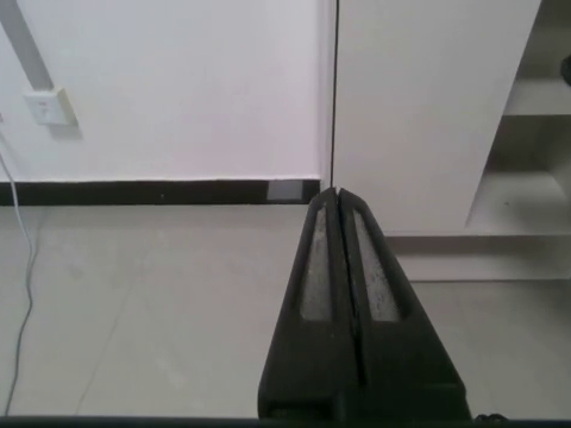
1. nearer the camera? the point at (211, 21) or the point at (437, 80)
the point at (437, 80)
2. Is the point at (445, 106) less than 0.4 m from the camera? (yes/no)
no
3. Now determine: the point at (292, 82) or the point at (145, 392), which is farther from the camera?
the point at (292, 82)
